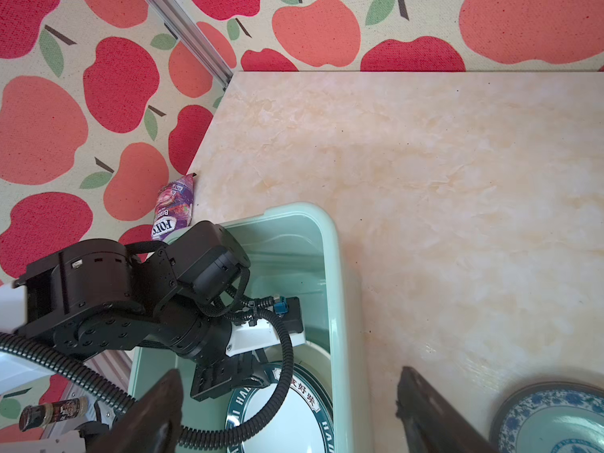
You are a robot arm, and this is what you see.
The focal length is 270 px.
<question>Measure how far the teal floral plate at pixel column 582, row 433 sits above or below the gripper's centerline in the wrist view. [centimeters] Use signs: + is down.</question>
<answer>19.6</answer>
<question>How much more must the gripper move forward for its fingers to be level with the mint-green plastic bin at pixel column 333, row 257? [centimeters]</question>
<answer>14.1</answer>
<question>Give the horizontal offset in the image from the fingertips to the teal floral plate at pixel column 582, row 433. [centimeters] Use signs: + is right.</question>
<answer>29.0</answer>
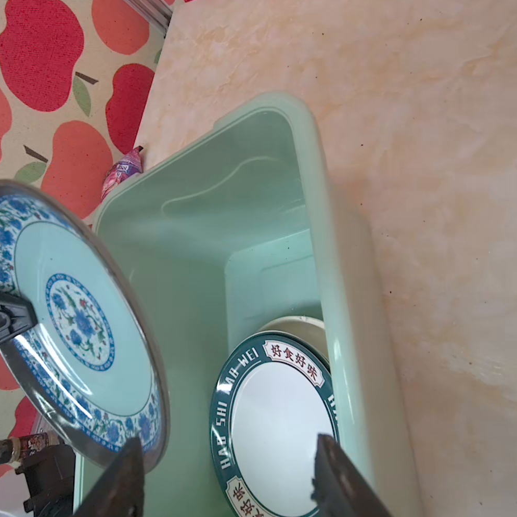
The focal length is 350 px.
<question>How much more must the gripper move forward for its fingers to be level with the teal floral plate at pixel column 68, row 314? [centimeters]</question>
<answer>9.3</answer>
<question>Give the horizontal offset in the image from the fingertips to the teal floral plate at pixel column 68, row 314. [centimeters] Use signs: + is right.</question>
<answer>-8.5</answer>
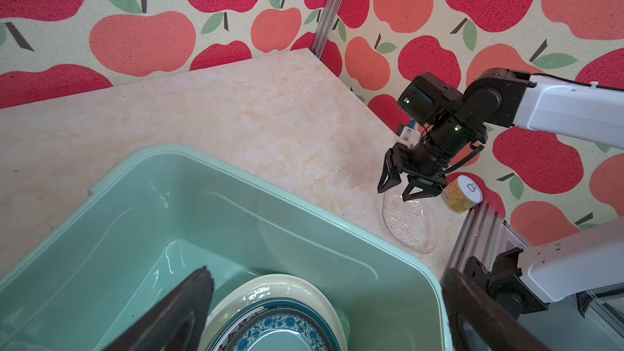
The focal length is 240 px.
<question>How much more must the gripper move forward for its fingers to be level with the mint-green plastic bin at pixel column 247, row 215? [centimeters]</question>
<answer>16.1</answer>
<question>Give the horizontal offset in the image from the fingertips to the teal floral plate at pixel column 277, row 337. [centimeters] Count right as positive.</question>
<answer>-6.1</answer>
